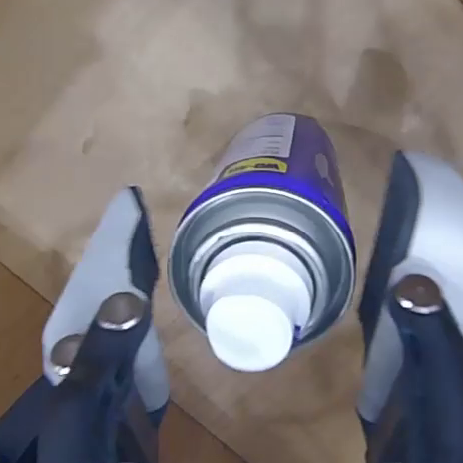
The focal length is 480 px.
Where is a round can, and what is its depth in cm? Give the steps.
Pixel: (277, 183)
Edge pixels: (185, 211), (353, 238)
Span in pixels = sqrt((353 - 185)^2 + (238 - 211)^2) = 170 px
Real span: about 3.6 cm
Distance from the camera = focal length * real span / span in pixels = 480 * 3.6 / 170 = 10.2 cm
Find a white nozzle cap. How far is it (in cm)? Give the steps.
Pixel: (254, 292)
Edge pixels: (255, 240), (255, 370)
Span in pixels = 370 - 240 = 130 px
Real span: about 2.3 cm
Distance from the camera = focal length * real span / span in pixels = 480 * 2.3 / 130 = 8.5 cm
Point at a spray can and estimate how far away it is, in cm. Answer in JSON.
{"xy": [263, 244], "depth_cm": 9.4}
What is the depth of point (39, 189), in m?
0.206
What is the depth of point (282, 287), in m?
0.086
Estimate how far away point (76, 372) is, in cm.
7.7
